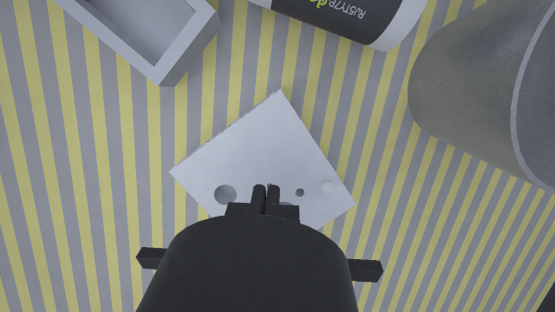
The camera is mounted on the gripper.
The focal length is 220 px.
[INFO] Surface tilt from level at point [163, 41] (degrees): 0
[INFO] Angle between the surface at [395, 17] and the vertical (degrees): 60
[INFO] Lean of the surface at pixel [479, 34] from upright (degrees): 9
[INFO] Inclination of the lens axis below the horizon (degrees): 72
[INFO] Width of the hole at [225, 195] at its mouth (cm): 2
